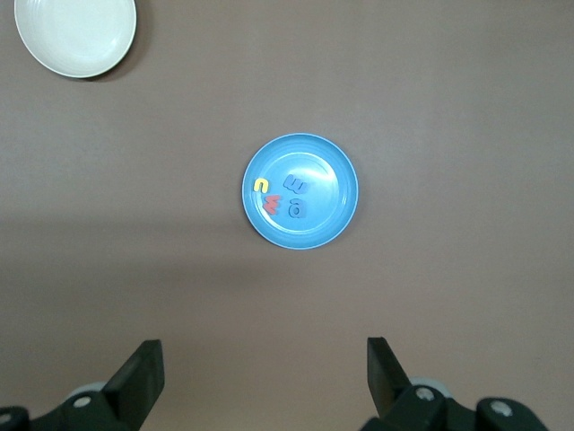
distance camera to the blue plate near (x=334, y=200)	61.0 cm
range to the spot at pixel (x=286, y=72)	59.6 cm
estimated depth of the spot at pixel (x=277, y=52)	59.3 cm
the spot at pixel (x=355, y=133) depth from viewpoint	60.5 cm
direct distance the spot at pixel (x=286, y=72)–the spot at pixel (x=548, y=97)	45.4 cm
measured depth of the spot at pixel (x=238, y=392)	65.2 cm
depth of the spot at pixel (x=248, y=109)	60.3 cm
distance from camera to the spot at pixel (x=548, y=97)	59.4 cm
